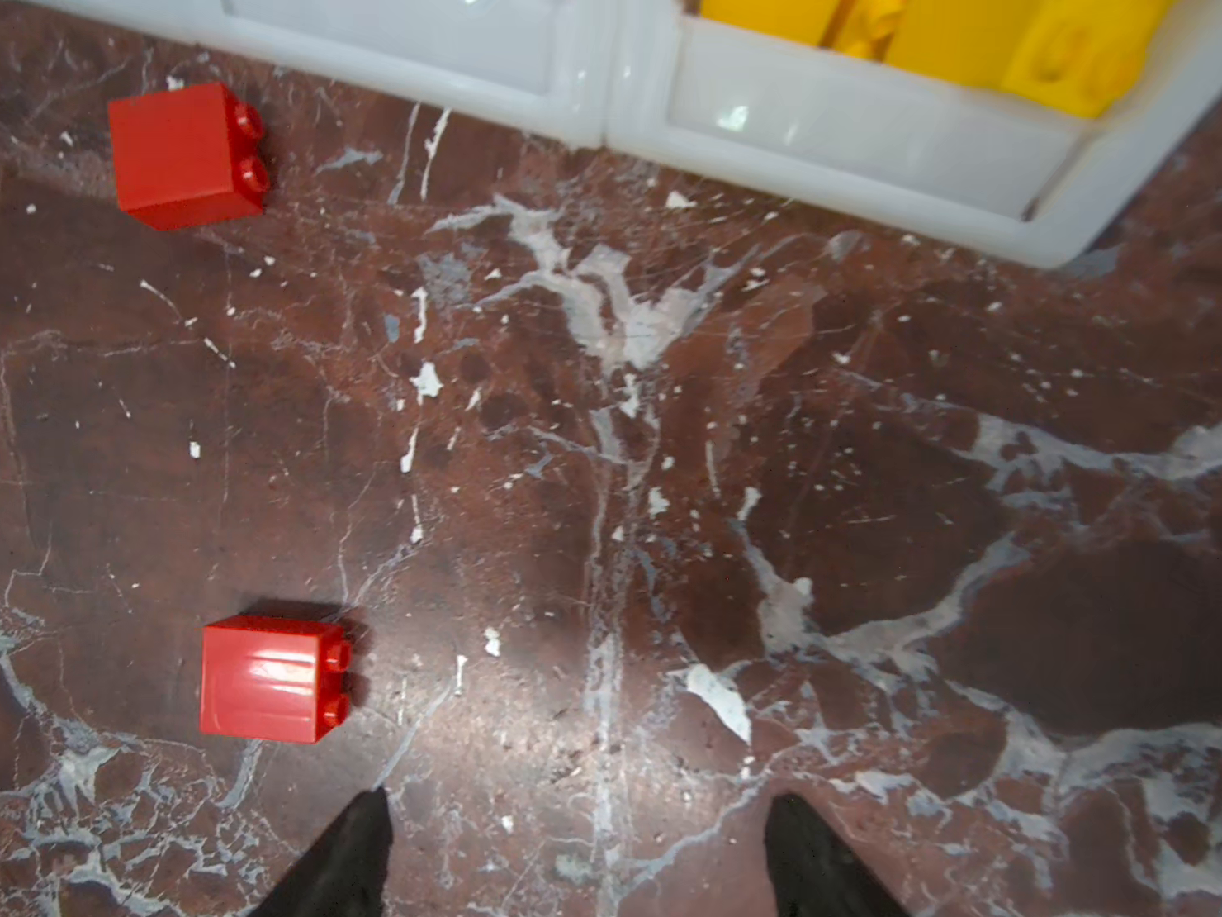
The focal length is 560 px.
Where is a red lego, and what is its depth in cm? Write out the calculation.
Pixel: (186, 135)
Endpoints: (115, 169), (256, 145)
Span in pixels = √((256 − 115)² + (169 − 145)²) = 143 px
Physical span ≈ 4.3 cm
Distance = focal length × physical span ÷ span in pixels = 560 × 4.3 ÷ 143 = 16.8 cm
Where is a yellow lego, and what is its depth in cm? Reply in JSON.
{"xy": [1061, 53], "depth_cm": 11.2}
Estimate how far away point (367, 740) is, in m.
0.18
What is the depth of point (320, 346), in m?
0.18
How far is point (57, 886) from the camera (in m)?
0.20
